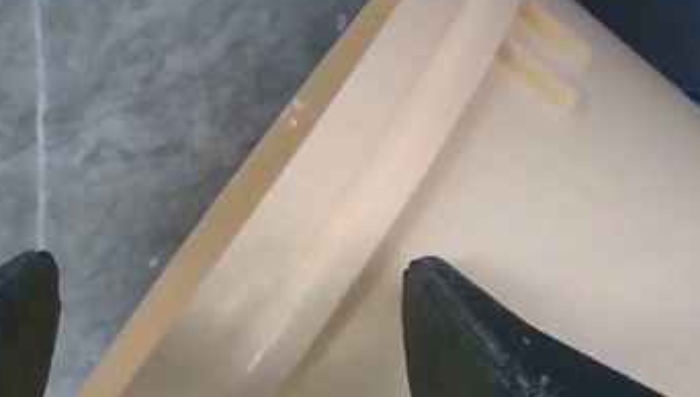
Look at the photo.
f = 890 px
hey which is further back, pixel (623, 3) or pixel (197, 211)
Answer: I'd go with pixel (197, 211).
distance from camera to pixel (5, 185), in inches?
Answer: Its depth is about 14.5 in.
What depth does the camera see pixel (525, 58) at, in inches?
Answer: Approximately 7.1 in.
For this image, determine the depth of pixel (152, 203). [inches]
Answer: Estimated at 14.7 in.
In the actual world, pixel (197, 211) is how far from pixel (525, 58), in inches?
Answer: Roughly 8.7 in in a straight line.
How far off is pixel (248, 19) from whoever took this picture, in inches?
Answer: About 14.6 in.
